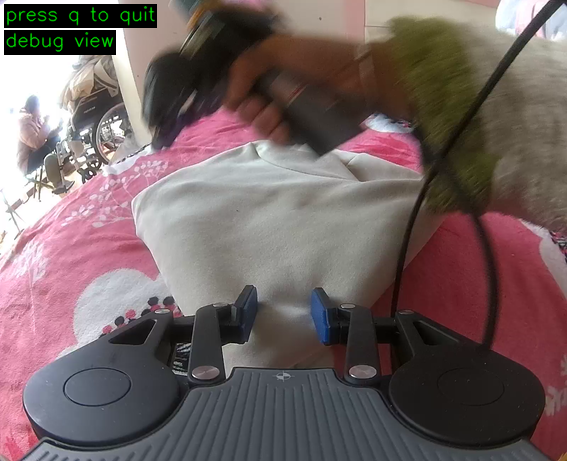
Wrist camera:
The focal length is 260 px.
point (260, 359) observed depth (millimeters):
128
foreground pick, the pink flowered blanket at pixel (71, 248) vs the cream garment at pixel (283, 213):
cream garment
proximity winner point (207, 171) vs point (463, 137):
point (463, 137)
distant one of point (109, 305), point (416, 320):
point (109, 305)
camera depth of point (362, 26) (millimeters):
945
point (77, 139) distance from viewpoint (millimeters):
1373
